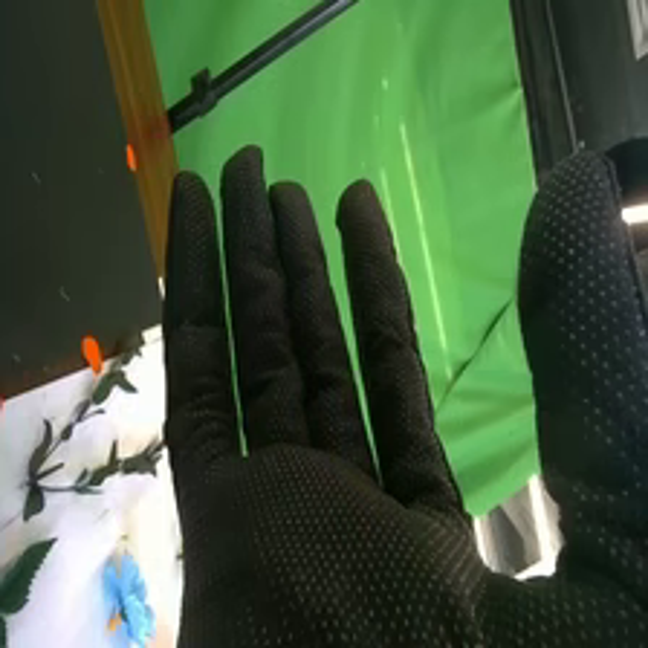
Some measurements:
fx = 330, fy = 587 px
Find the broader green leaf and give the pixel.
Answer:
(21, 577)
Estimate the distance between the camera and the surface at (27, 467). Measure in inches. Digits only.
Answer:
7.8
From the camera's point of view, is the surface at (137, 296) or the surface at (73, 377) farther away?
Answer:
surface at (137, 296)
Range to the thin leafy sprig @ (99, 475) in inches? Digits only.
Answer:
9.9
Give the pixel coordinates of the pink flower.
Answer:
no pink flower in view
